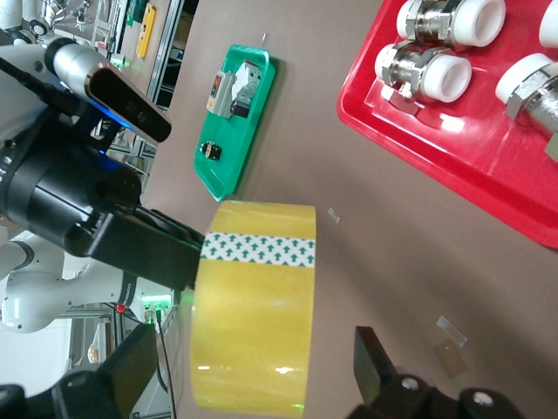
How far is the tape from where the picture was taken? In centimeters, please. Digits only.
14.2
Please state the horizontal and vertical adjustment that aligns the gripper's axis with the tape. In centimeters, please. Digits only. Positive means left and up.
[+0.1, +2.2]
